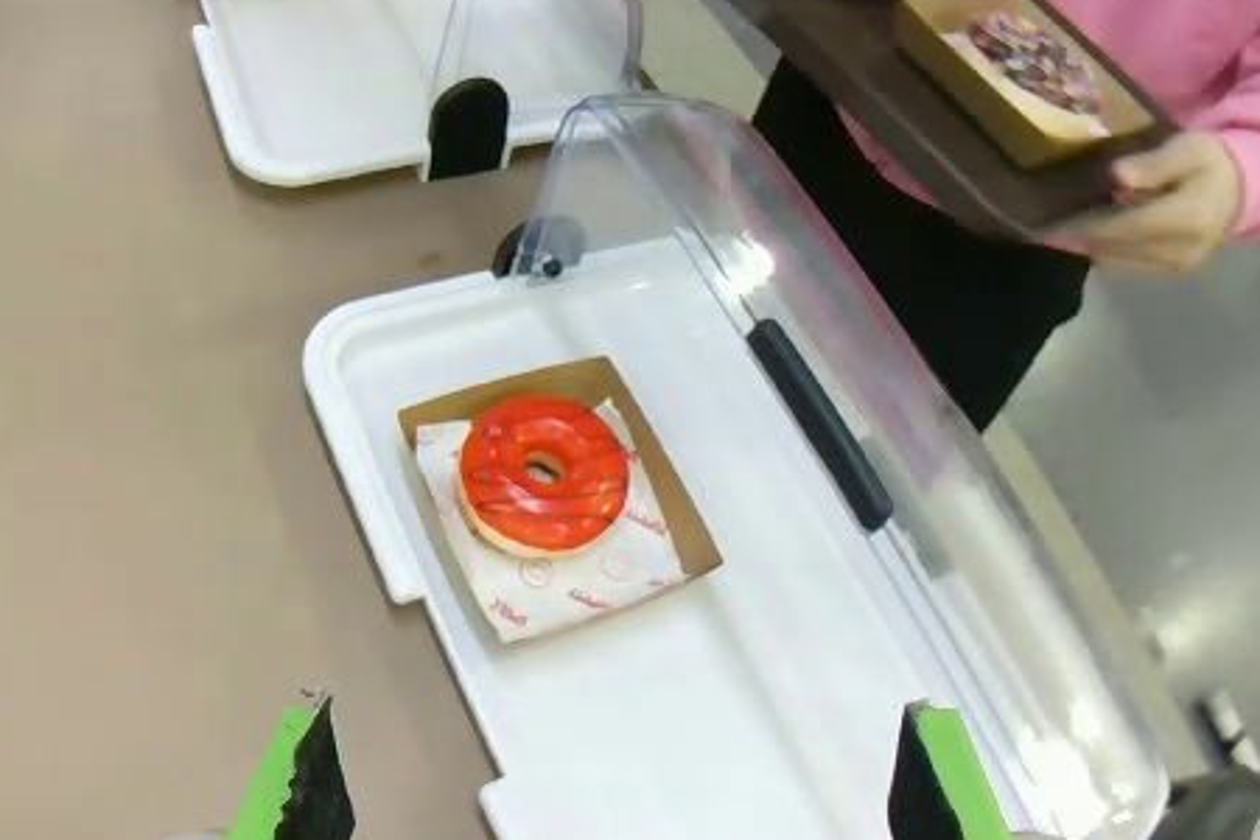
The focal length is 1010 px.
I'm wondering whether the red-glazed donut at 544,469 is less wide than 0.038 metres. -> no
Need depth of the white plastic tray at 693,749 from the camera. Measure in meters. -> 0.495 metres
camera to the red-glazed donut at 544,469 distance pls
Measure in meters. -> 0.531 metres
